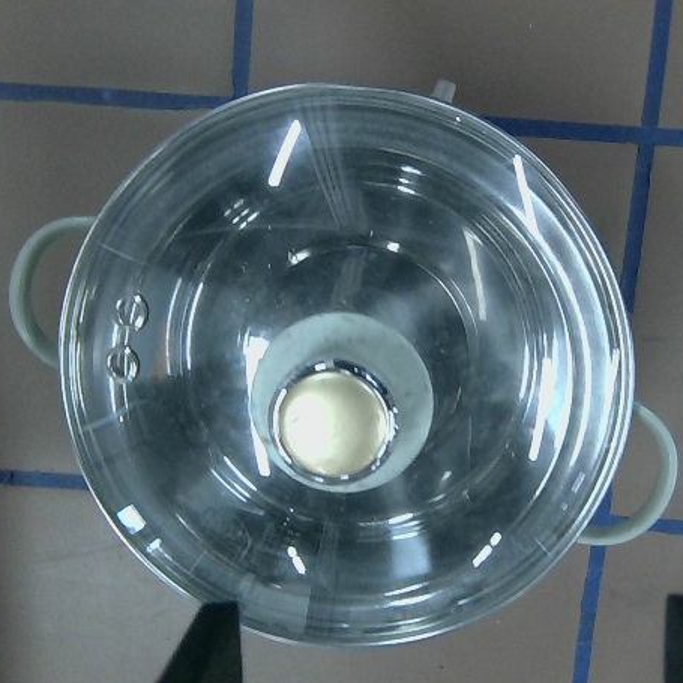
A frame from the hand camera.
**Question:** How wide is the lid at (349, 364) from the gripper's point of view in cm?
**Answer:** 23.9 centimeters

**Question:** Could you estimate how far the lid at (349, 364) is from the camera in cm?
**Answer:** 24.0 centimeters

